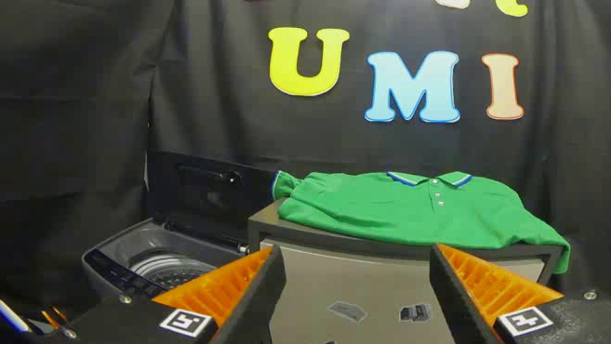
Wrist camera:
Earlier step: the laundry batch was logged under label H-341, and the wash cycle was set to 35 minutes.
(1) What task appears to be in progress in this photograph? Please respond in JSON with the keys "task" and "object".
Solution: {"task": "handling laundry, possibly loading a washing machine", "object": "green polo shirt"}
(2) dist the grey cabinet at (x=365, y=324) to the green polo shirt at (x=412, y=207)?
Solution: 19.8 centimeters
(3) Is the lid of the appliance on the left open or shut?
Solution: Open
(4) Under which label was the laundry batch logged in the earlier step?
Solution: H-341
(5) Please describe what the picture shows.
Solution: A gripper with two orange-padded fingers faces a green polo shirt spread over a grey cabinet-like unit, with an open top-loading washing machine to the left and colourful letters on a black curtain behind.
